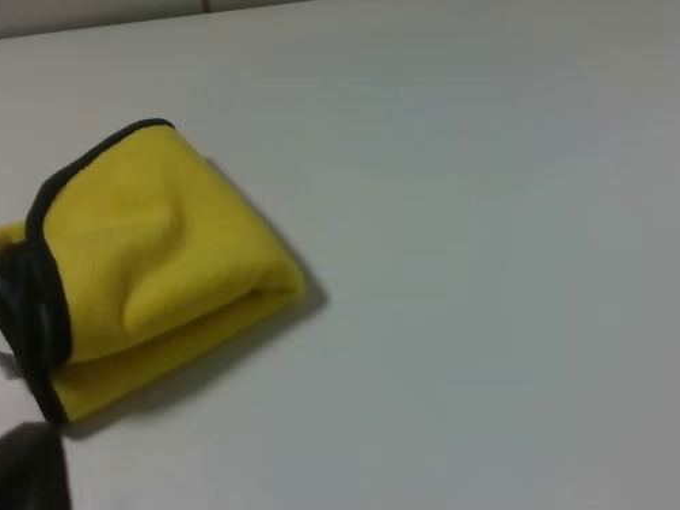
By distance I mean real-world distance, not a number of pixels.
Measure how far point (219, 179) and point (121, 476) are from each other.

0.173 m

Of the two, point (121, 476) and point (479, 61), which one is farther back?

point (479, 61)

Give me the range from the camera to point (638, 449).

0.376 m

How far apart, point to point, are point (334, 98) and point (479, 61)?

0.106 m

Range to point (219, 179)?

0.474 m

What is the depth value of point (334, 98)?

0.565 m

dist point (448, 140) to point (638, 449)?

0.232 m

